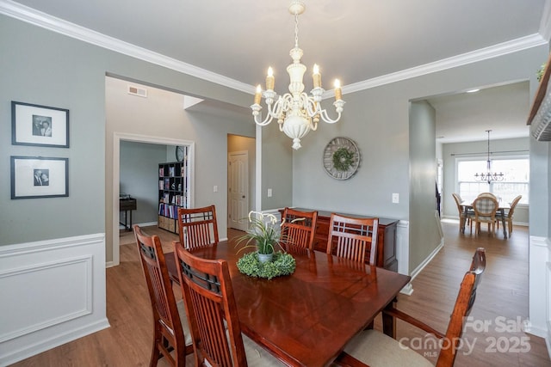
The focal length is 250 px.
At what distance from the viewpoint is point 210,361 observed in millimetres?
1146

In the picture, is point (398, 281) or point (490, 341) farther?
point (490, 341)

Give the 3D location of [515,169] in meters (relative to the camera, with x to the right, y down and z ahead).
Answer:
(7.11, -0.41, 7.39)

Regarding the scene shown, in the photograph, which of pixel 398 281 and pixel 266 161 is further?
pixel 266 161

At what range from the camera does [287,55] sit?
252 centimetres

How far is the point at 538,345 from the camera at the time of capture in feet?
6.79

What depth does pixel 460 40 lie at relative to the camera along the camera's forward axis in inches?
88.7

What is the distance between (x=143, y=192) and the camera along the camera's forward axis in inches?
269

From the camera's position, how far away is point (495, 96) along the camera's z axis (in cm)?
379

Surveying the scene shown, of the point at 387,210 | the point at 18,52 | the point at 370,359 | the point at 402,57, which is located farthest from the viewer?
the point at 387,210

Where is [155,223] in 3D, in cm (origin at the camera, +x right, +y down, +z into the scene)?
(-334, 110, 693)

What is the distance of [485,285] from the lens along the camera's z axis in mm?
3221

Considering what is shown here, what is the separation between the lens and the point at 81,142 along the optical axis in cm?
214

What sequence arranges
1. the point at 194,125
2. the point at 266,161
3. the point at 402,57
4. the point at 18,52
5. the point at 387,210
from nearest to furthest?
the point at 18,52
the point at 402,57
the point at 387,210
the point at 266,161
the point at 194,125

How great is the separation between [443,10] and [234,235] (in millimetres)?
5145

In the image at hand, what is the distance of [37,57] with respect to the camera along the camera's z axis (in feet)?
6.41

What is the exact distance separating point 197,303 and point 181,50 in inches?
92.6

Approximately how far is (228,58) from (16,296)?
2707 millimetres

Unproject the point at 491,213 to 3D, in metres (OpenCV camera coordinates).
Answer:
(4.94, 0.69, 5.71)

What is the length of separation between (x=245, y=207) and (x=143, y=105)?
3.05 m

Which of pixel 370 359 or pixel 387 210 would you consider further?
pixel 387 210

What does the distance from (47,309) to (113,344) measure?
1.92ft

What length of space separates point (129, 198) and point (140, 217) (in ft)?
2.73
